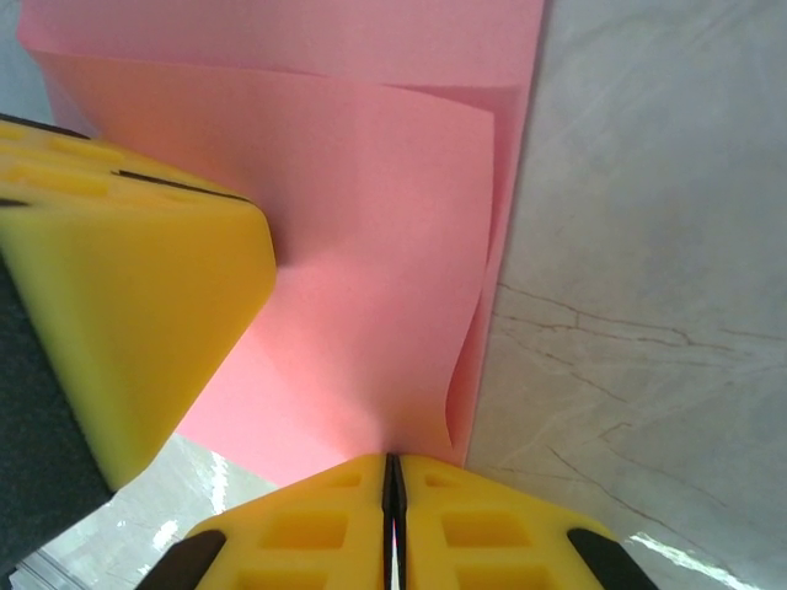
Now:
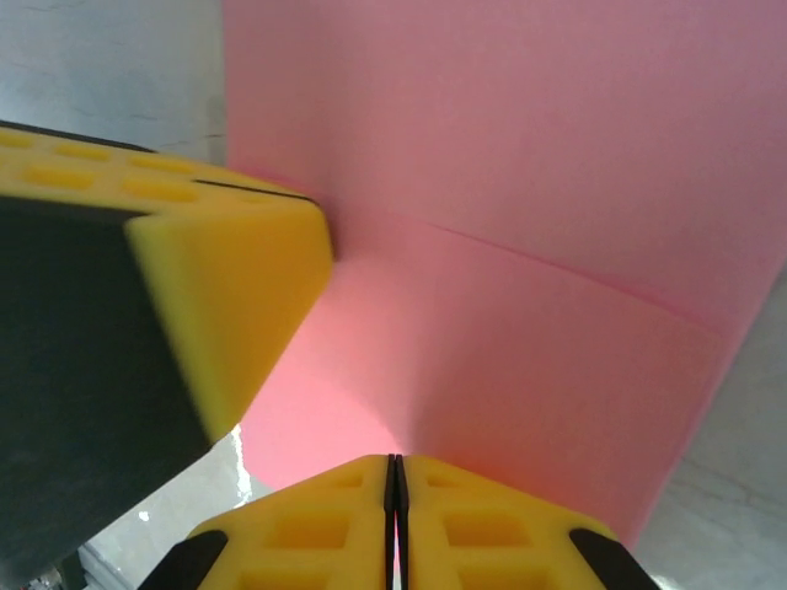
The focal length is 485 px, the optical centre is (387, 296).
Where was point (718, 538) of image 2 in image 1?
[558, 376]
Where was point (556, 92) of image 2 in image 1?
out of view
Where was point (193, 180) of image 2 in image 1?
moved
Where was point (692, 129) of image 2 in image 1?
out of view
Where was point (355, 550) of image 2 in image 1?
on the gripper
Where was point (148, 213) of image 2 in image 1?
moved
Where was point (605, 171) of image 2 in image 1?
out of view
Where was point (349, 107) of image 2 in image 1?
out of view
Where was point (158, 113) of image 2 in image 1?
out of view
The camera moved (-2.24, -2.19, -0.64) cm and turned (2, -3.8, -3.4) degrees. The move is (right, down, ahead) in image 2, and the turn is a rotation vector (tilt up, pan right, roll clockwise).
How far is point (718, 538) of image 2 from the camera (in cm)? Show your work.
Match in image 1: (558, 376)
Lens distortion: small
With the camera's turn undone = (558, 376) rotated by (-2, 3.8, 3.4) degrees = (591, 407)
Disparity in y = 407 − 538 = -131 px
Pixels from centre = 407 − 296 = 111 px
Depth = (focal length × move down − pixels from centre × move ahead) / disparity = (485 × (-2.19) − 111 × (-0.64)) / (-131) = (-1062.15 − (-71.04)) / (-131) = -991.11 / (-131) = 7.6 cm
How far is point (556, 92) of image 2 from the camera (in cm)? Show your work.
Match in image 1: out of view, so can't triangulate
Estimated depth ≈ 6.4 cm
